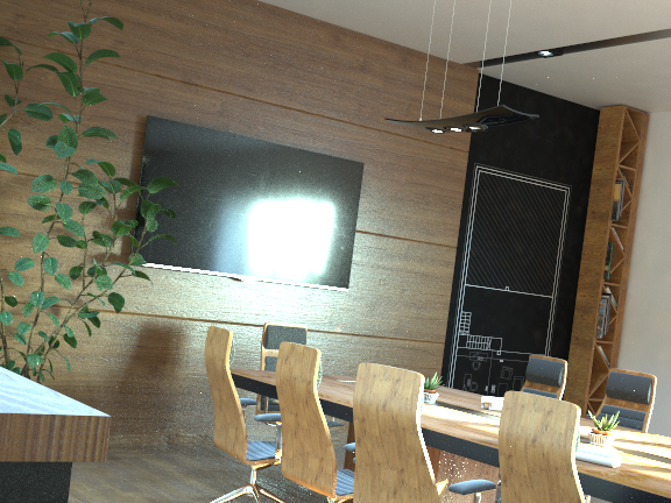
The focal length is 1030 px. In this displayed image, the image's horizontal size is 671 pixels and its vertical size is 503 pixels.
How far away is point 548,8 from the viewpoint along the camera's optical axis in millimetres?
7773

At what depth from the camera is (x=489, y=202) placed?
1032 centimetres

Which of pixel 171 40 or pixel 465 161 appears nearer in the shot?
pixel 171 40

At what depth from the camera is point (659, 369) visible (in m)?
10.3

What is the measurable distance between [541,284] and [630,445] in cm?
552

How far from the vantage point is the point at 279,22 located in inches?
350

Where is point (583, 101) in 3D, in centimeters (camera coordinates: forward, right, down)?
(1081, 260, -157)

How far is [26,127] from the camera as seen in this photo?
7811 millimetres

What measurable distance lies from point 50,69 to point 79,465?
9.28 ft

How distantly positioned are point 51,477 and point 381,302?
833cm

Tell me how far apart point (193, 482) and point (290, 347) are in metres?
2.16

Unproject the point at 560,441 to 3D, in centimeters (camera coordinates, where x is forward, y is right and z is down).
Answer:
(361, 81, 68)

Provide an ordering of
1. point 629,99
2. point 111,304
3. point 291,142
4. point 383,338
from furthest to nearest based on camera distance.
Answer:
point 629,99, point 383,338, point 291,142, point 111,304

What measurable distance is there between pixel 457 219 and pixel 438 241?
31 cm

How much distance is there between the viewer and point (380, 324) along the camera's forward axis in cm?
954

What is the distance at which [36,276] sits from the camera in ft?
25.8

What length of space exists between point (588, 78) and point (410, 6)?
2357 mm

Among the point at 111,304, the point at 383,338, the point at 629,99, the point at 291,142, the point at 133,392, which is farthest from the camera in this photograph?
the point at 629,99

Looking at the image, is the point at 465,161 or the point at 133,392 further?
the point at 465,161

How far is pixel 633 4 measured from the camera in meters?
7.36

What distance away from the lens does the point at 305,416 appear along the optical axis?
5.23m

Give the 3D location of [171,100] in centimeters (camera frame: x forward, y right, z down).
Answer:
(840, -128, -118)

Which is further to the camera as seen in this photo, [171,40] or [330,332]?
[330,332]
